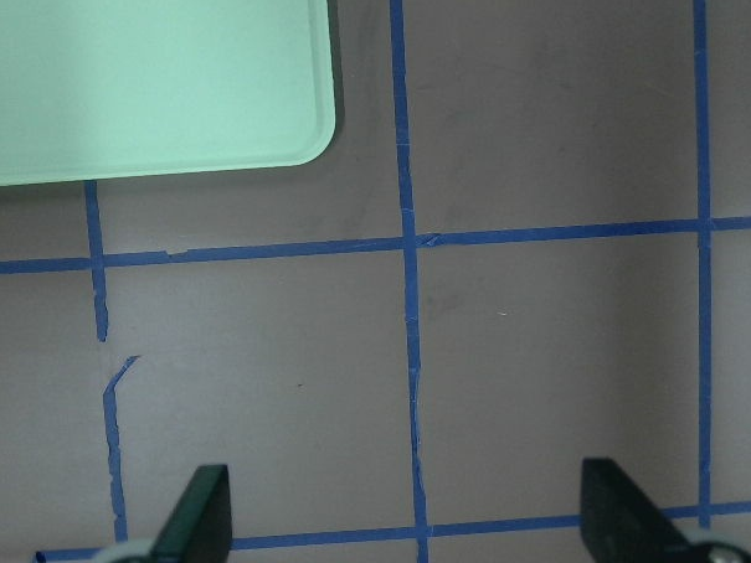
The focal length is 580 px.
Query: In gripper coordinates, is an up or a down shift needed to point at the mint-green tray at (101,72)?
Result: up
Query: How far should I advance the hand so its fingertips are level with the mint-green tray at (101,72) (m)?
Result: 0.290
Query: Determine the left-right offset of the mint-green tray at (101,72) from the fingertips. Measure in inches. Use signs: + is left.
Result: +8.2
